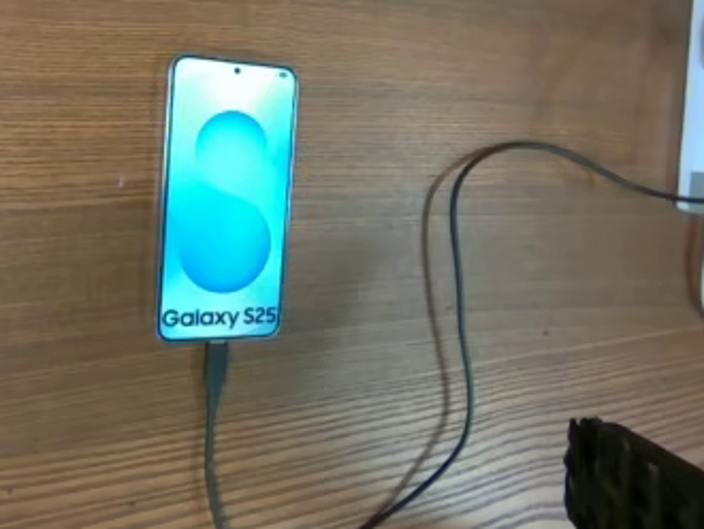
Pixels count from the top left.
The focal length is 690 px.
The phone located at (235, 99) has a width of 6.9 centimeters.
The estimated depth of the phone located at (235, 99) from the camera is 35.6 centimeters.
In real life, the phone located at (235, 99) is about 14.3 centimeters long.
